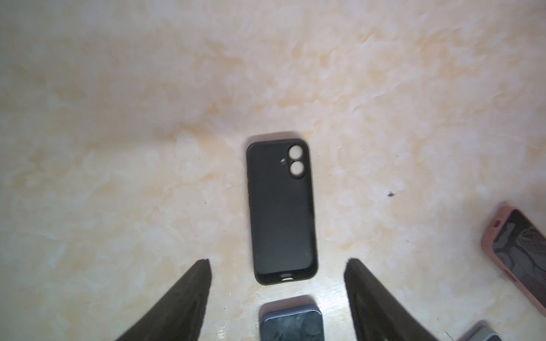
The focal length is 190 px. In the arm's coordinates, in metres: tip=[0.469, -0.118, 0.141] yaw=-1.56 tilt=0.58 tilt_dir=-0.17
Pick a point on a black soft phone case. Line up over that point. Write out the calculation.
Black soft phone case: pixel (281, 212)
Going straight down, the gripper lands at: (260, 222)
Error right in the image ≈ 0.024 m
Error up in the image ≈ 0.009 m
Image right, in the arm's axes = (cos(yaw), sin(yaw)) = (cos(-1.56), sin(-1.56)) = (0.011, -1.000)
Image up, in the arm's axes = (-sin(yaw), cos(yaw)) = (1.000, 0.011)
Move = error right * image right + error up * image up = 0.024 * (0.011, -1.000) + 0.009 * (1.000, 0.011) = (0.009, -0.024) m
New position = tip + move = (0.469, -0.118) + (0.009, -0.024) = (0.478, -0.142) m
Length of the move = sqrt(0.009^2 + (-0.024)^2) = 0.026 m
Lined up before moving (within 0.02 m)? 0.026 >= 0.02, so no
